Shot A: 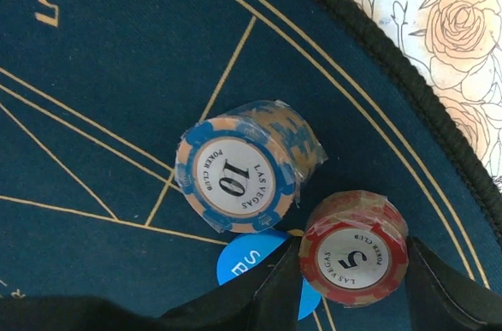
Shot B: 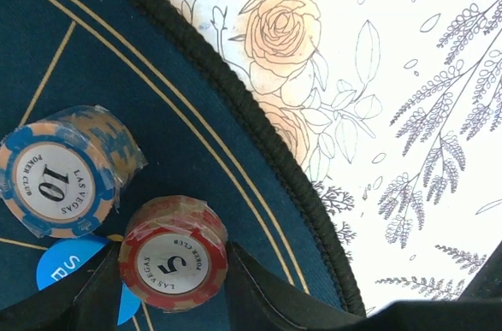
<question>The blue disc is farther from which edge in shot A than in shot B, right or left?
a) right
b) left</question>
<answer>b)</answer>
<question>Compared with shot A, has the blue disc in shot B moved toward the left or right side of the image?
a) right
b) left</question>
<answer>b)</answer>
